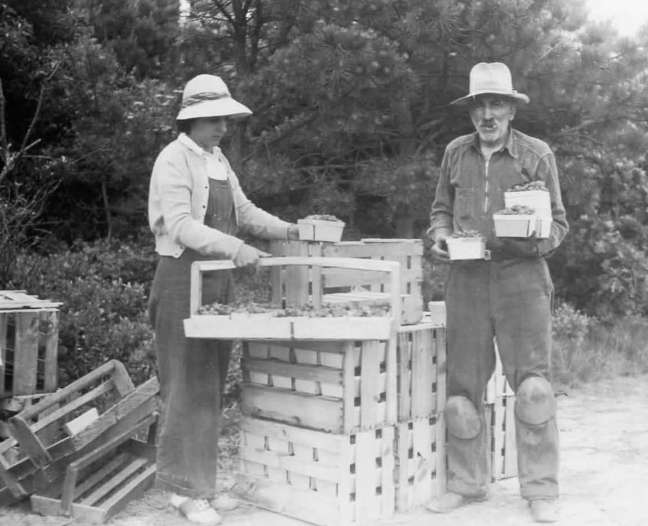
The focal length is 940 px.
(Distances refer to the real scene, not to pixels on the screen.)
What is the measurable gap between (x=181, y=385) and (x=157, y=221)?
32.2 inches

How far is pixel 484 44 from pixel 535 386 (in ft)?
12.3

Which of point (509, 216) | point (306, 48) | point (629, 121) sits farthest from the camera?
point (629, 121)

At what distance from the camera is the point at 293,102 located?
25.2 ft

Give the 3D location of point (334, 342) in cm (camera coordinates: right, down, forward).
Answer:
(5, 38, 452)

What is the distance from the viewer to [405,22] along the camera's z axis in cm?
744

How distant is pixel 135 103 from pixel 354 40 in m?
2.35

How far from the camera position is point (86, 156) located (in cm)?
883

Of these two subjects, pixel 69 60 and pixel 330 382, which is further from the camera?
pixel 69 60

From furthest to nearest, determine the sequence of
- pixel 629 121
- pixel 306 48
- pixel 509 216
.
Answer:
pixel 629 121 → pixel 306 48 → pixel 509 216

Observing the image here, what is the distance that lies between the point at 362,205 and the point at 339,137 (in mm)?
733

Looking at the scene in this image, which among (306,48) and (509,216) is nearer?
(509,216)

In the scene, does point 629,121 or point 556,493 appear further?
point 629,121

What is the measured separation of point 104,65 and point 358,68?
2.78 meters

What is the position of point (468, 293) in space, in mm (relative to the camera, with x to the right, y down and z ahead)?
(741, 156, 4819)

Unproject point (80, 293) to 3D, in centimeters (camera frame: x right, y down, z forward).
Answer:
(-189, 23, 730)

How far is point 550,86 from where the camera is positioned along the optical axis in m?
7.97

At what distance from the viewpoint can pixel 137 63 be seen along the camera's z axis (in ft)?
30.6

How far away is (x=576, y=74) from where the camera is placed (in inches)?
312

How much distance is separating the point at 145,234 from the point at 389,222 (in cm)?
241

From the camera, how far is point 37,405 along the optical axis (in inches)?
196

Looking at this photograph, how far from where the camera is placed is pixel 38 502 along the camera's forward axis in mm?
4723

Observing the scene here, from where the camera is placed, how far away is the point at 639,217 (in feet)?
34.0
